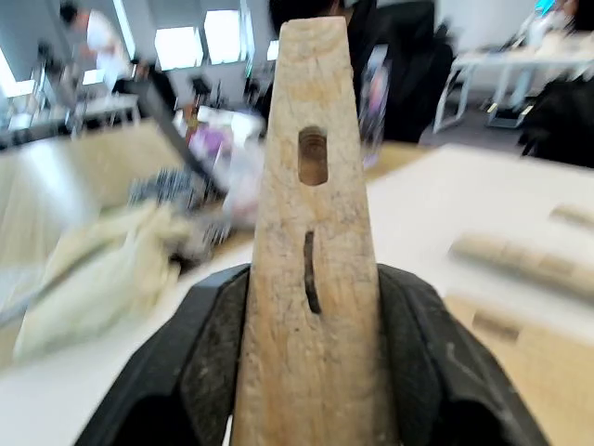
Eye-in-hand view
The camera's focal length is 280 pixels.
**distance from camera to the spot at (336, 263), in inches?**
3.4 inches

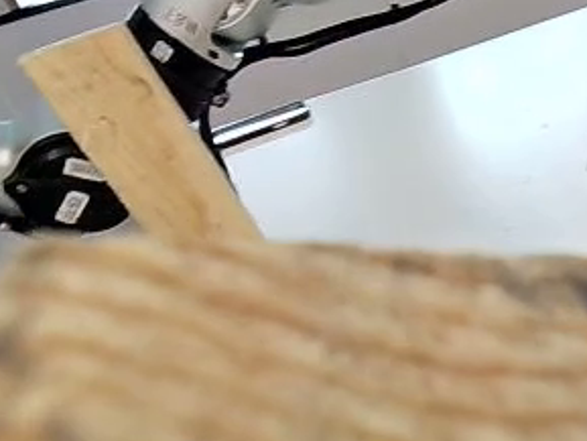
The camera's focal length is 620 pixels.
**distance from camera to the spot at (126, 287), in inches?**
2.8 inches

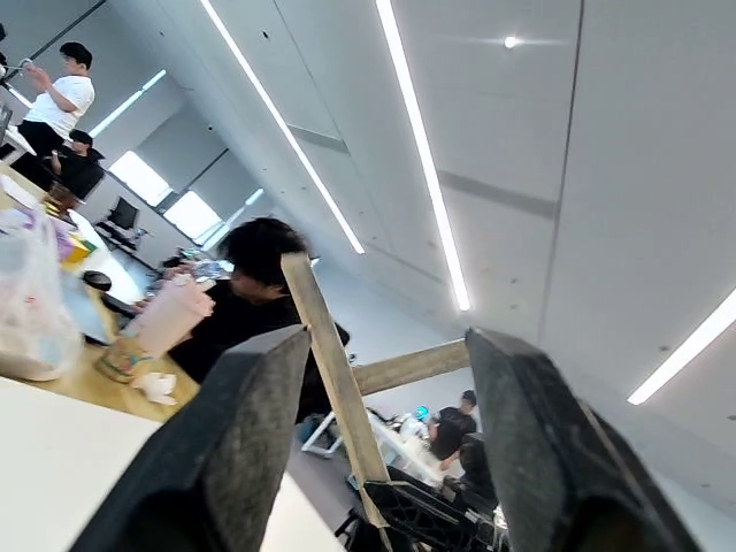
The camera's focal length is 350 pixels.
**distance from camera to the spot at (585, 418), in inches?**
2.4 inches

